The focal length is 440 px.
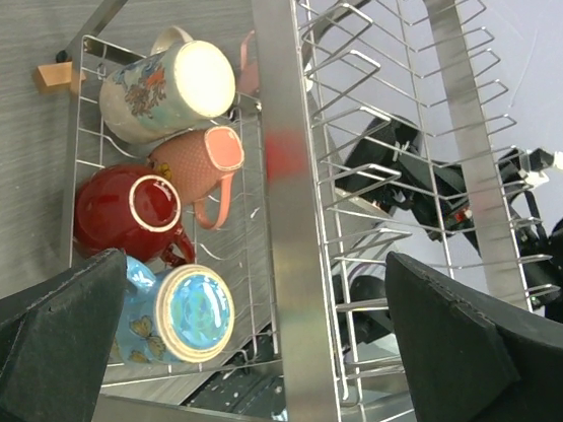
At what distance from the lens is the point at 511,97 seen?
712 millimetres

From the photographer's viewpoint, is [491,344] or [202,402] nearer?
[491,344]

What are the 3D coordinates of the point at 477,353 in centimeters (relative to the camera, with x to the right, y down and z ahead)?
(3.8, 2.8, 8.8)

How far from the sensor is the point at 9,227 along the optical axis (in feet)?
1.42

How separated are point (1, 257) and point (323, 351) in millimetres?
379

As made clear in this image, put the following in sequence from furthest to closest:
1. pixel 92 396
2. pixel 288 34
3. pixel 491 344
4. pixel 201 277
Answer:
pixel 201 277
pixel 288 34
pixel 92 396
pixel 491 344

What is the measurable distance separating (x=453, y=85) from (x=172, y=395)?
17.98 inches

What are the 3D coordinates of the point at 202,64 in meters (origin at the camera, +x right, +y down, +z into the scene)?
(-0.076, -0.140, 0.413)

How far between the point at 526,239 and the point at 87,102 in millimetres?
510

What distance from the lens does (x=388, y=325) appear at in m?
0.60

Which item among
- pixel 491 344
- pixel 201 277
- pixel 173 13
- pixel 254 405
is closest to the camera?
pixel 491 344

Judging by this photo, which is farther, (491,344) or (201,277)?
(201,277)

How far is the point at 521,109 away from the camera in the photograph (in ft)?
2.33

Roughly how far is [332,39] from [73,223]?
2.077 feet

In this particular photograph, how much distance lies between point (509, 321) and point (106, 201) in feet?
1.24

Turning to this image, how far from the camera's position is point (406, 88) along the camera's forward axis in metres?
0.80

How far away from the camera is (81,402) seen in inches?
4.37

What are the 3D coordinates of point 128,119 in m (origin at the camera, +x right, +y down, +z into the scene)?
(-0.162, -0.097, 0.455)

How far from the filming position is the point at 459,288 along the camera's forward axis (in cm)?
10.6

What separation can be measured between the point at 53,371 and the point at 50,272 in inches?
15.99

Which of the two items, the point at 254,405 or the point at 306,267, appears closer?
the point at 306,267

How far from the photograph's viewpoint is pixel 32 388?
87 mm

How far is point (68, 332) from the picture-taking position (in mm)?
102
